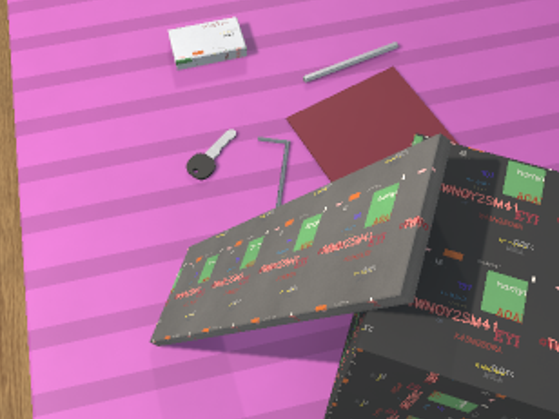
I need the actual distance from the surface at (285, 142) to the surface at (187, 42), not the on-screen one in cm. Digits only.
11.2
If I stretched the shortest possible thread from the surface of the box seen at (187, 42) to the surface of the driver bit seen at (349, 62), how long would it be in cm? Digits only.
4.8
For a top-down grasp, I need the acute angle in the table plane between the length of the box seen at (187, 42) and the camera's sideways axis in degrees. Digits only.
15
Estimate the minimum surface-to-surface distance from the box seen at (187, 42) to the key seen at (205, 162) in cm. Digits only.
6.4
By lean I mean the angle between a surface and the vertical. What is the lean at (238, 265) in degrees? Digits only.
32
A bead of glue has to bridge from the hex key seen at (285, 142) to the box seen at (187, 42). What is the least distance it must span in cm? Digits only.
7.4
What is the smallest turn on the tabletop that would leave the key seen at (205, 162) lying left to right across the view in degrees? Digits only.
52
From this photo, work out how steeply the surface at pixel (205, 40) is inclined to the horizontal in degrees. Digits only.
0
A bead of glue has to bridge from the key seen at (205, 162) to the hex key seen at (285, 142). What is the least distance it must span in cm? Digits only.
1.6
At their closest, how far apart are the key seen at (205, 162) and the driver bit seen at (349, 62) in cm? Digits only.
6.8
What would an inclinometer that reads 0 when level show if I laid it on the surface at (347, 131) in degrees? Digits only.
0
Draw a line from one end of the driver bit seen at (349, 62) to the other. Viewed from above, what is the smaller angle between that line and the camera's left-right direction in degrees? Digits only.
25
